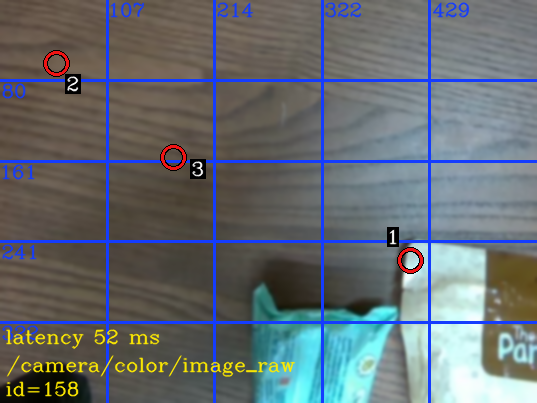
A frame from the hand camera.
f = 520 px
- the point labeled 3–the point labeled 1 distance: 14.4cm
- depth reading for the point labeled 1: 27.8cm
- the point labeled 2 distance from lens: 30.3cm
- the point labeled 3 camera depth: 29.9cm
